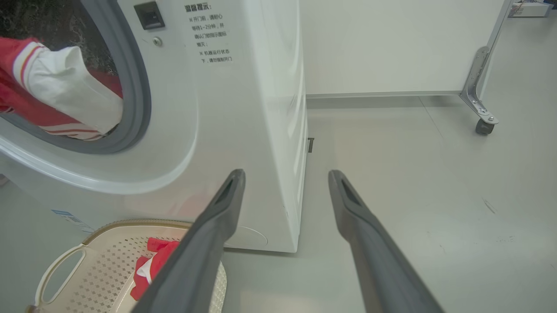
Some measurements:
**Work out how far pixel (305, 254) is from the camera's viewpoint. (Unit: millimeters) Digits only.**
427

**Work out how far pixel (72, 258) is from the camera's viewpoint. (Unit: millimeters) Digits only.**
351

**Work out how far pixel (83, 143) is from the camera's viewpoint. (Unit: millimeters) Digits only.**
296

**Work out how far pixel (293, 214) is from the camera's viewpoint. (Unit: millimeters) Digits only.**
373

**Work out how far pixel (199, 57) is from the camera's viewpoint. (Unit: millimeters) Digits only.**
174

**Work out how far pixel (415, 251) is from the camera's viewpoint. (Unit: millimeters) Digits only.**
401

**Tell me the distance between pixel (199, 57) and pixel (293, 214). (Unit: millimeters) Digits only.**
285

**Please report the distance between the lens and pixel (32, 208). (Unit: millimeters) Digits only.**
640

